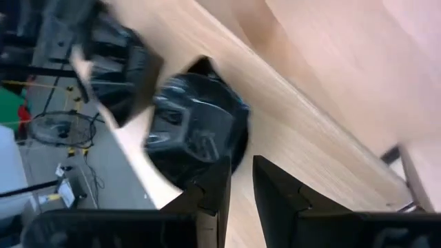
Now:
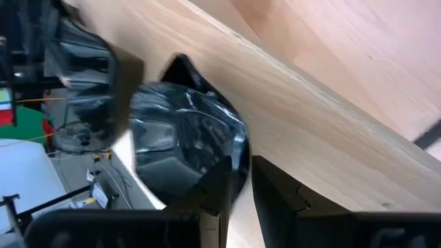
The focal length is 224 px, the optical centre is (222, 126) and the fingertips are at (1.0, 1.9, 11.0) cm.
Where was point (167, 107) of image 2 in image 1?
[189, 96]
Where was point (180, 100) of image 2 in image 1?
[201, 92]
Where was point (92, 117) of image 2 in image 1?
[108, 98]
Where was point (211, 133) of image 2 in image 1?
[218, 124]
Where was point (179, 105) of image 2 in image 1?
[198, 96]
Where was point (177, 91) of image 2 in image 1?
[200, 84]
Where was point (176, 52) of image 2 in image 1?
[201, 54]
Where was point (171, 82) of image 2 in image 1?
[198, 75]
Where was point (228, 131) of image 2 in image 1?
[233, 124]
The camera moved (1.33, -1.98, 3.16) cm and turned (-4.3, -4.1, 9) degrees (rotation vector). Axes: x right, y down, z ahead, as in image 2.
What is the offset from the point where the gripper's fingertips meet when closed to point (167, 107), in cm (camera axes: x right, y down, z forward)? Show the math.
In image 1: (189, 96)
Lens distortion: small
Without the rotation = (189, 96) rotated by (4.3, 4.1, -9) degrees = (199, 83)
Parallax in x = 199 - 167 = 32 px
Pixels from centre = 199 - 222 = -23 px
Depth = (focal length × move right - pixels from centre × move ahead) / parallax = (224 × 1.33 - (-23) × 3.16) / 32 = (297.92 - (-72.68)) / 32 = 370.6 / 32 = 11.6 cm
Right of the camera = (x - centre x) × depth / focal length = (167 - 222) × 11.6 / 224 = -2.8 cm
Down from the camera = (y - centre y) × depth / focal length = (107 - 126) × 11.6 / 224 = -1.0 cm
From the fingertips = (right, down, depth) - fingertips = (-2.8, -1.0, 11.6) - (1.0, 1.9, 11.0) = (-3.8, -2.9, 0.6) cm
Between the fingers? no
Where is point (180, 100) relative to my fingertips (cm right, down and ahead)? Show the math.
In image 1: (201, 92)
Lens distortion: small
Without the rotation = (201, 92) rotated by (4.3, 4.1, -9) degrees = (210, 77)
Parallax in x = 210 - 180 = 30 px
Pixels from centre = 210 - 222 = -12 px
Depth = (focal length × move right - pixels from centre × move ahead) / parallax = (224 × 1.33 - (-12) × 3.16) / 30 = (297.92 - (-37.92)) / 30 = 335.84 / 30 = 11.2 cm
Right of the camera = (x - centre x) × depth / focal length = (180 - 222) × 11.2 / 224 = -2.1 cm
Down from the camera = (y - centre y) × depth / focal length = (100 - 126) × 11.2 / 224 = -1.3 cm
From the fingertips = (right, down, depth) - fingertips = (-2.1, -1.3, 11.2) - (1.0, 1.9, 11.0) = (-3.1, -3.2, 0.2) cm
Between the fingers? no
